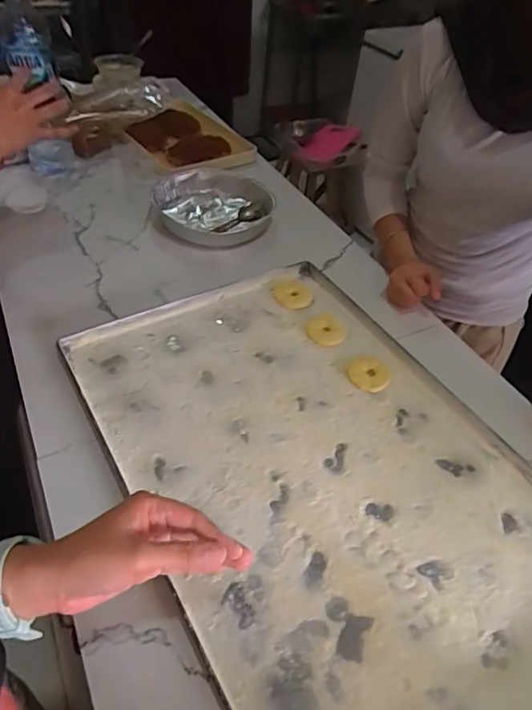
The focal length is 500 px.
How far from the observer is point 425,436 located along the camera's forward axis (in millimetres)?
620

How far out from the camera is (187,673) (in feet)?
1.400

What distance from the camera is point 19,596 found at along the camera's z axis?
1.076 ft

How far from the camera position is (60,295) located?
755 millimetres

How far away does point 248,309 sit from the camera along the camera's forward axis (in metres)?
0.752

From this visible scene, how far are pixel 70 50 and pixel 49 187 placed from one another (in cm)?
148.2

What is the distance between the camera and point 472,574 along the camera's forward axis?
1.641ft

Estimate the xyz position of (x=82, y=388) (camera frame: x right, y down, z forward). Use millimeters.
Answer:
(-227, 41, 624)

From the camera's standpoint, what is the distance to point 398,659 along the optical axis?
0.444 m

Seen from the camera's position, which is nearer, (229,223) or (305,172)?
(229,223)

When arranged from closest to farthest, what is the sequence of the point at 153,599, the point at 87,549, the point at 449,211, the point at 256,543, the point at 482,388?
the point at 87,549, the point at 153,599, the point at 256,543, the point at 482,388, the point at 449,211

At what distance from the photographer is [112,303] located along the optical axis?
76.3 cm

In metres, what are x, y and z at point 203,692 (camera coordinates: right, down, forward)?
(-0.052, 0.280, 0.417)

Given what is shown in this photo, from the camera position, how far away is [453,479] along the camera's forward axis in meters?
0.577

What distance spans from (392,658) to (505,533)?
7.35 inches

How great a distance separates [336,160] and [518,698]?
6.191ft

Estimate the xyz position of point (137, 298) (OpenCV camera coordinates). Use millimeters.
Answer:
(-200, -88, 781)

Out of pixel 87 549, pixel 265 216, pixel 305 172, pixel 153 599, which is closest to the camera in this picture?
pixel 87 549

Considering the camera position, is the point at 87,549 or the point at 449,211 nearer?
the point at 87,549

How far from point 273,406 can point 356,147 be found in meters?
1.661

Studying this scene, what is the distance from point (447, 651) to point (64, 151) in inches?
41.55

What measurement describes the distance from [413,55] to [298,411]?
53.8 centimetres

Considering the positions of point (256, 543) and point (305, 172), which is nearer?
point (256, 543)
